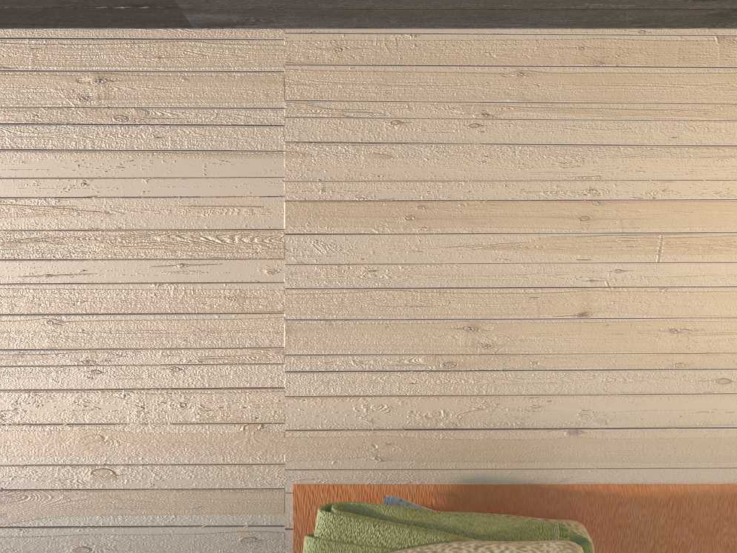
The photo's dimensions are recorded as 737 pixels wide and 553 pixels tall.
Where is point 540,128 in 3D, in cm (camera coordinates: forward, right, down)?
(91, 24, -20)

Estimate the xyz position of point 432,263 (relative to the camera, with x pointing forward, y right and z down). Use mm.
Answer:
(911, 88, -18)

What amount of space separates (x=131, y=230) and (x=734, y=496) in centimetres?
91

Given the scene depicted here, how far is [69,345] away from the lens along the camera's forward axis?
0.91 m

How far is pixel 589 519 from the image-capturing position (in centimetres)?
91

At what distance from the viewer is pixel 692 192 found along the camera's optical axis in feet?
2.99

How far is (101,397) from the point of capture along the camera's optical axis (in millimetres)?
910

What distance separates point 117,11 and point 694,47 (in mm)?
777

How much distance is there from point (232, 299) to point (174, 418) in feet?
0.60

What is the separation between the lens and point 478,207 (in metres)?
0.91

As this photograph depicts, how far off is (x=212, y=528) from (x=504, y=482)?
16.1 inches

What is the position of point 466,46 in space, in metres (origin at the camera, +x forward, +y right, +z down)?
(0.91, 0.14, -0.32)

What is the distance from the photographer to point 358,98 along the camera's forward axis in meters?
0.91

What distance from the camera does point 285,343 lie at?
91 cm

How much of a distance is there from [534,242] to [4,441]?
781mm

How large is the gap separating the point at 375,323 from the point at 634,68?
50 cm

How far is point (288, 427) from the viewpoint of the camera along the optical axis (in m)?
0.91

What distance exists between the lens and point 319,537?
2.63 ft
